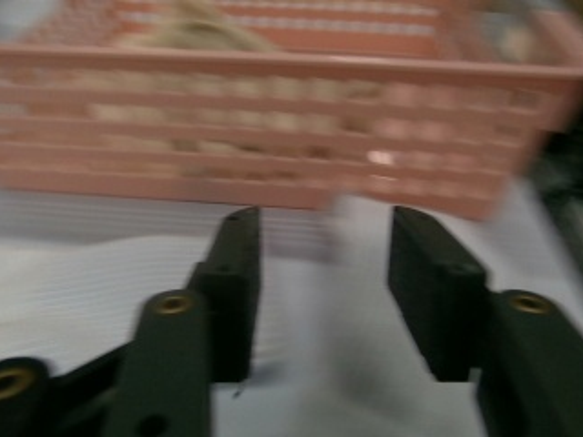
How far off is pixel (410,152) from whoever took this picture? Pixel (410,152) sits about 0.171m away.
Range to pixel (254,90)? Approximately 0.162m.
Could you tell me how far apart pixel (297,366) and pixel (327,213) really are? It's about 0.080m.
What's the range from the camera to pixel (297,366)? 0.148m from the camera.
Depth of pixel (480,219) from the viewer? It's about 0.193m away.
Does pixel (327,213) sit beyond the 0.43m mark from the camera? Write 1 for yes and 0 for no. 0
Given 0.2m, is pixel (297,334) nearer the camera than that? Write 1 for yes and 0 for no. 1
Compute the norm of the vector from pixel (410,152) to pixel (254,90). Around 0.072m, point to point.
